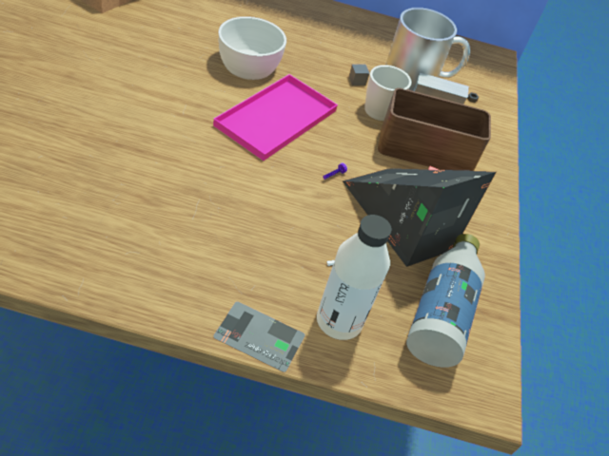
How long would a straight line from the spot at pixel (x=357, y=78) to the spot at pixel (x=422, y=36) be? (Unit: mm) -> Around 123 mm
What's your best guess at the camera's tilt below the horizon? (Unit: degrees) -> Around 47 degrees
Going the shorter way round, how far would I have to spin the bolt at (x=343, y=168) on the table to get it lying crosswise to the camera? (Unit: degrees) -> Around 41 degrees
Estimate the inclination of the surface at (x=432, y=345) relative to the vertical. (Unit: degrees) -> Around 0 degrees
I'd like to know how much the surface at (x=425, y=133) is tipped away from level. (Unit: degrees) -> Around 90 degrees
